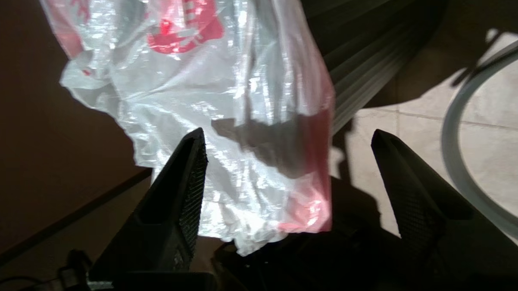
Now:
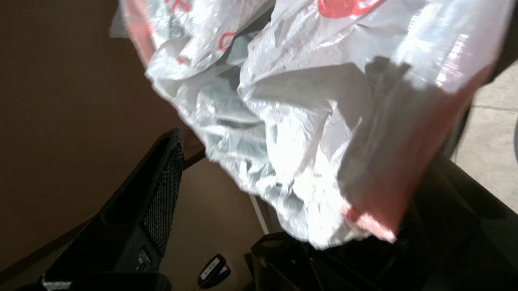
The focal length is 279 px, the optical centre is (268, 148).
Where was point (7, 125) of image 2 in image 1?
out of view
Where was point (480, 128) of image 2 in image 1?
[415, 135]
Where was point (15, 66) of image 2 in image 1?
out of view
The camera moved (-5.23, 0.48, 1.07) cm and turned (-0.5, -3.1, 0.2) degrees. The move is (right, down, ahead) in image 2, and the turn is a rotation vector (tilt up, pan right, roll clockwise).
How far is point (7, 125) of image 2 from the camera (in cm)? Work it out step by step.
In image 1: out of view, so can't triangulate
Depth by eye ≈ 53.1 cm
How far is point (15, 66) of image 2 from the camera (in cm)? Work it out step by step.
In image 1: out of view, so can't triangulate
Depth by eye ≈ 52.3 cm
